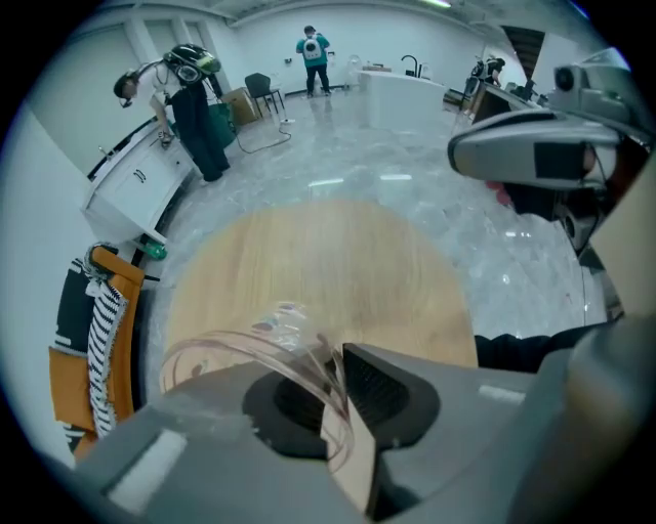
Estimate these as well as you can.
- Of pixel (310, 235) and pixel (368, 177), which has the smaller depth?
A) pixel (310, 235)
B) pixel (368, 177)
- A
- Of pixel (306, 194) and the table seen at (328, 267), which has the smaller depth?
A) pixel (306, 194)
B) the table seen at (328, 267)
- B
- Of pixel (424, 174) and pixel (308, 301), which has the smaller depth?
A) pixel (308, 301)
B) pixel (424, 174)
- A
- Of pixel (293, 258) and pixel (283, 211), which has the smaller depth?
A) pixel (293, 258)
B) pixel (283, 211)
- A
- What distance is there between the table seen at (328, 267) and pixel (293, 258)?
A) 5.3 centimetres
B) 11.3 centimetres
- A
